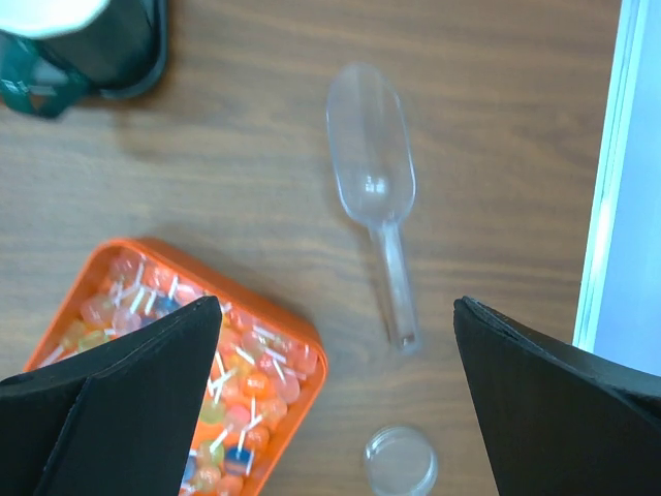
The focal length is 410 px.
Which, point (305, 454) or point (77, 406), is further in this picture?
point (305, 454)

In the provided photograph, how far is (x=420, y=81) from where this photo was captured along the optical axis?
1.138 feet

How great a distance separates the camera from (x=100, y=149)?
316 millimetres

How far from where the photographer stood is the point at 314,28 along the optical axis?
0.332 metres

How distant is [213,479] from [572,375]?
0.351 meters

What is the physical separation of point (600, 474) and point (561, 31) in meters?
0.408

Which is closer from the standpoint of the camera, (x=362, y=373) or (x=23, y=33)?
(x=23, y=33)

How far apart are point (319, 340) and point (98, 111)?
0.253 metres

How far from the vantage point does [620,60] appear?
375 millimetres

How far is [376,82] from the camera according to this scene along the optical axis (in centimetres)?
34.2

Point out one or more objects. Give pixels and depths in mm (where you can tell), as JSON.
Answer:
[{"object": "orange tray", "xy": [310, 355], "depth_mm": 339}, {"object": "clear plastic scoop", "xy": [374, 175]}]

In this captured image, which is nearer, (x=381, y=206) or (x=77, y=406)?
(x=77, y=406)

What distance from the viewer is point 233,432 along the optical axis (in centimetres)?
34.0

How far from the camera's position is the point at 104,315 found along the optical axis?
31.6 cm

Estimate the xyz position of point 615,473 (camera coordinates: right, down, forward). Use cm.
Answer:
(4.5, 3.5, 6.5)

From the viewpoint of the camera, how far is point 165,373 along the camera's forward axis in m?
0.104

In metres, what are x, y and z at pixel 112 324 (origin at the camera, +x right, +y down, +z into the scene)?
(-0.178, 0.055, 0.317)
